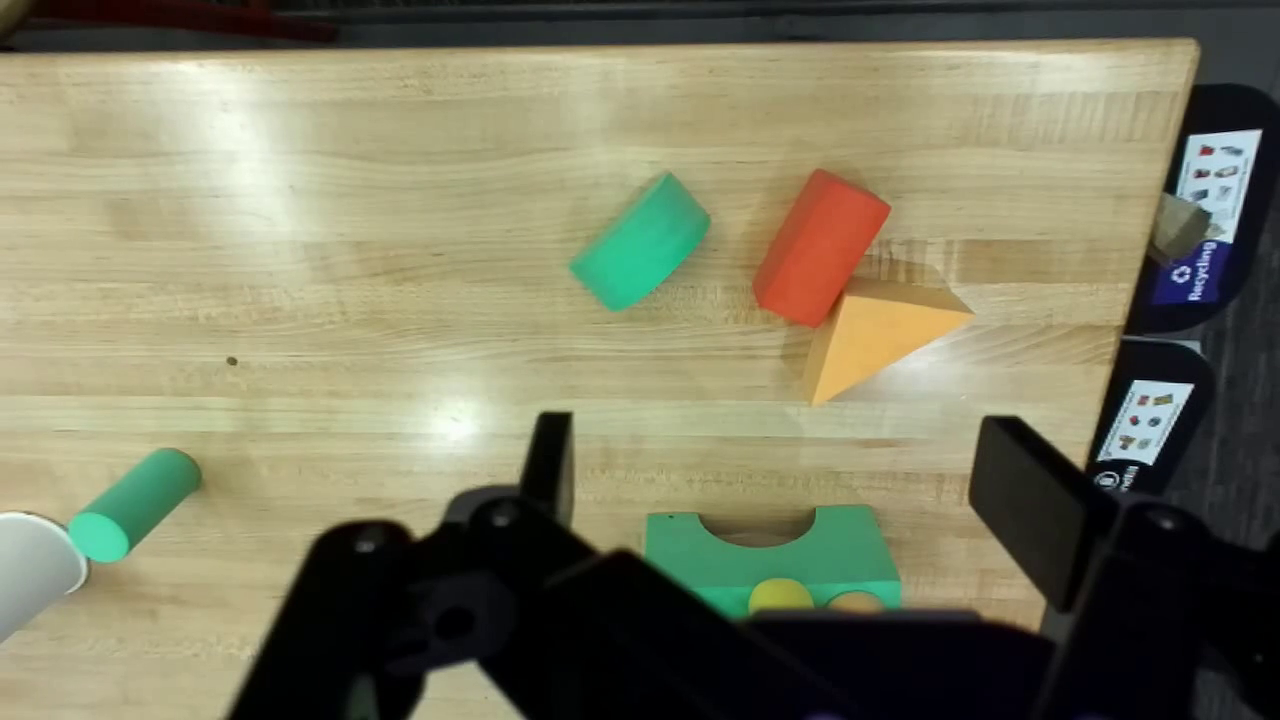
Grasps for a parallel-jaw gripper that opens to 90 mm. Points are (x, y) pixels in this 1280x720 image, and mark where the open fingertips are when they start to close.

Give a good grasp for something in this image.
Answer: [[121, 464], [140, 556]]

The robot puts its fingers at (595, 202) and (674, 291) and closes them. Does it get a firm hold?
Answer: Yes

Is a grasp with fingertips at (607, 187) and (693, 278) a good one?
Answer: Yes

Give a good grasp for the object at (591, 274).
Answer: [[600, 208], [670, 284]]

